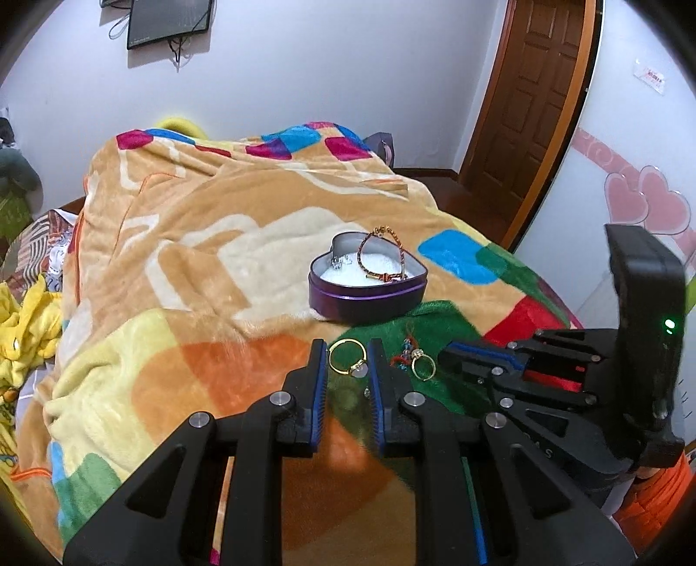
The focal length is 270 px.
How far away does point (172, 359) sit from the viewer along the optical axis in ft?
0.45

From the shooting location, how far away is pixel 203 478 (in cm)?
4.7

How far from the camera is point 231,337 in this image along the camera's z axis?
17.9 cm

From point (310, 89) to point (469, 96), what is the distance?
4.140 ft

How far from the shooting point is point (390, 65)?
3.832ft

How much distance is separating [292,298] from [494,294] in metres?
0.20

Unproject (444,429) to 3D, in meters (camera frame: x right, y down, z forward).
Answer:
(0.027, 0.041, 0.063)

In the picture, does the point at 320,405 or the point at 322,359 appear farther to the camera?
the point at 322,359

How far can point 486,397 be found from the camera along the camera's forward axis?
0.17 metres

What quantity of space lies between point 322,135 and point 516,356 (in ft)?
2.34

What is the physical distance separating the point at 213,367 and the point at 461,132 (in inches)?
90.09

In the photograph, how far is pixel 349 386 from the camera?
0.17 m

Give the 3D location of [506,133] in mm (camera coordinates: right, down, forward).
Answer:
(1128, -1056, 1453)

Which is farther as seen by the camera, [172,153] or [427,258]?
[172,153]

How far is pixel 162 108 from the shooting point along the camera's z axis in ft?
2.71

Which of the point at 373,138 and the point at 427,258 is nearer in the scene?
the point at 427,258

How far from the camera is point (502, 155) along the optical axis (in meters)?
1.55
